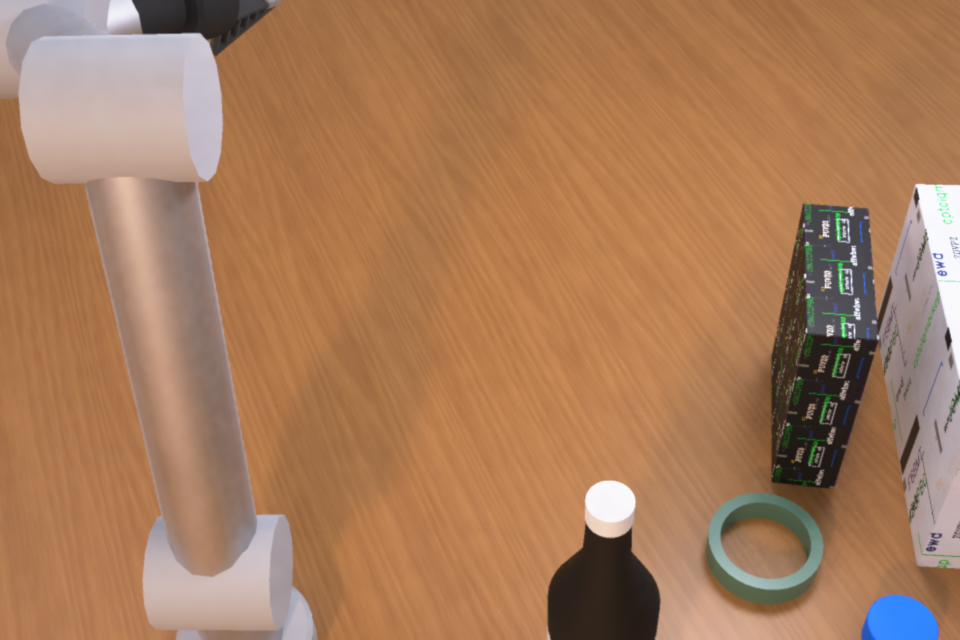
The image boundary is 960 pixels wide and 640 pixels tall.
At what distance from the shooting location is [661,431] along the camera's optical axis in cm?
114.7

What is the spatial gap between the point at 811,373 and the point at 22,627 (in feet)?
2.279

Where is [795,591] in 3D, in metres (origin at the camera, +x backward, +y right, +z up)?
(-1.012, 0.263, -0.226)

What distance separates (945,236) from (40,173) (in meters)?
0.740

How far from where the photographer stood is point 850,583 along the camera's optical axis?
3.381ft

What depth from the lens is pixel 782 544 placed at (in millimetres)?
1059

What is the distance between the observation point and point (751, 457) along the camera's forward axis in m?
1.123

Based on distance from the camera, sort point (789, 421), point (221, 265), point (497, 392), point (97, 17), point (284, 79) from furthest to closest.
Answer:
point (284, 79), point (221, 265), point (497, 392), point (789, 421), point (97, 17)

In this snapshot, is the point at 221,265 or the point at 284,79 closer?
the point at 221,265

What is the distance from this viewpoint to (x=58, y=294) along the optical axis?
1304mm

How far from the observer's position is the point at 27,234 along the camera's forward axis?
137.1 centimetres

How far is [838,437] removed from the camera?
40.97 inches

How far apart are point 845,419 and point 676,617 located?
8.59 inches

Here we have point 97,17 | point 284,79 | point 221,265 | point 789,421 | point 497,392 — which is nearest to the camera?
point 97,17

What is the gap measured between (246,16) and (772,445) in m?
0.628

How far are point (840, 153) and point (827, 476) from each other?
18.82 inches

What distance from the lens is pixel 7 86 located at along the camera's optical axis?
0.931 metres

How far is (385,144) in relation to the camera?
1.454 metres

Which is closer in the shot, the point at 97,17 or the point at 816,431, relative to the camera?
the point at 97,17

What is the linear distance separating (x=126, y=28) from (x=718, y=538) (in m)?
0.645

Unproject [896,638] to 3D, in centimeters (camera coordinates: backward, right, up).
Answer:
(-96.6, 33.1, -25.3)

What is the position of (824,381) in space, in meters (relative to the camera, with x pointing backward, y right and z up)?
(-0.992, 0.281, -0.050)

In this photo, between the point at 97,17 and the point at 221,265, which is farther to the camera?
the point at 221,265
